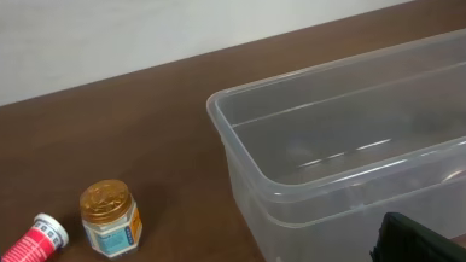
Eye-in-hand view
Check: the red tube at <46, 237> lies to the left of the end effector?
Yes
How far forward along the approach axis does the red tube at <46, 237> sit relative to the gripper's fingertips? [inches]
6.2 inches forward.
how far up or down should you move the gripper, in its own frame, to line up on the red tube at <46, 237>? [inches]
Go 6.4 inches down.
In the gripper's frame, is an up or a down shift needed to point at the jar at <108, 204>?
Move the gripper down.
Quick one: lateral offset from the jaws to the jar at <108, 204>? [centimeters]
That's 6.2 centimeters to the left.
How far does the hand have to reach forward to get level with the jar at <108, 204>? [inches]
That'd be 6.2 inches.
